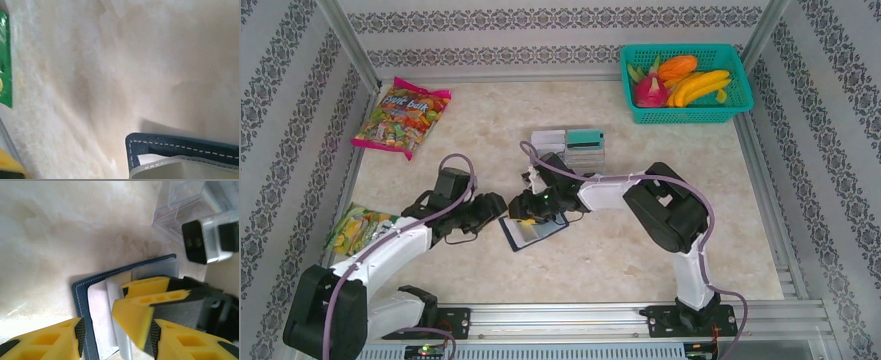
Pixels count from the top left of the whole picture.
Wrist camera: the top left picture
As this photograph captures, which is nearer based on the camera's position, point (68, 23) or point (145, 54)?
point (145, 54)

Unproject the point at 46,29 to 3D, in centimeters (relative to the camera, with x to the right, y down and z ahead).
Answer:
(-5.3, -4.4, 21.4)

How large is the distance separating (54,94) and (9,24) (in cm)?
13.0

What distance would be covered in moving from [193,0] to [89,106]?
10.1cm

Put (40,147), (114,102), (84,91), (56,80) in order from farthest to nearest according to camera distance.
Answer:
1. (40,147)
2. (56,80)
3. (84,91)
4. (114,102)

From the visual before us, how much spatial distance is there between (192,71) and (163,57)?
16 millimetres

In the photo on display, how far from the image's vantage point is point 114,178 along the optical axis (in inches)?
6.21

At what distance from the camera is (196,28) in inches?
3.45

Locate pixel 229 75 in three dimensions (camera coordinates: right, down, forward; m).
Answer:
(0.033, -0.004, 0.079)

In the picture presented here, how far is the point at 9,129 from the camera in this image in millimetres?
458

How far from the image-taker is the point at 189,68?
3.65 inches

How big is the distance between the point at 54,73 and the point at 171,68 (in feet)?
0.442

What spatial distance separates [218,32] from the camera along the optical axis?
8.0cm

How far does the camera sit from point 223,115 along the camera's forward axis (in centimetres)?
8.2

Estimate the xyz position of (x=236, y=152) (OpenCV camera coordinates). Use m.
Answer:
(0.036, 0.019, 0.078)

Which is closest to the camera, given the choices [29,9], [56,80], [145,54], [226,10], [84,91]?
[226,10]

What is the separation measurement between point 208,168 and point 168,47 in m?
0.046

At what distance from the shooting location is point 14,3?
28.0cm

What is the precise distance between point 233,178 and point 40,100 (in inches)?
8.56

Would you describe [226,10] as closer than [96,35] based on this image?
Yes

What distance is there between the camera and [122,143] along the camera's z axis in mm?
142

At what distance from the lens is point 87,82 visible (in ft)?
0.551

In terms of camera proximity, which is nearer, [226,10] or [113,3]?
[226,10]
